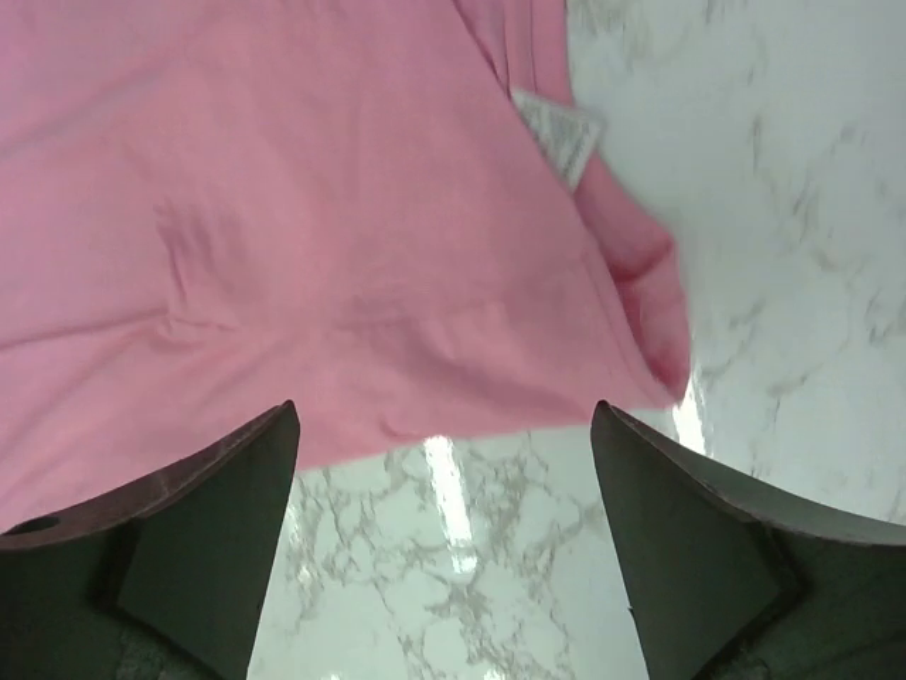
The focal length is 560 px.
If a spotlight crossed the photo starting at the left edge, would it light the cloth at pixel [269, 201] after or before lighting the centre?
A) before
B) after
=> A) before
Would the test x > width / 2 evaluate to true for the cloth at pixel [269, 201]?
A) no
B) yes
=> A) no
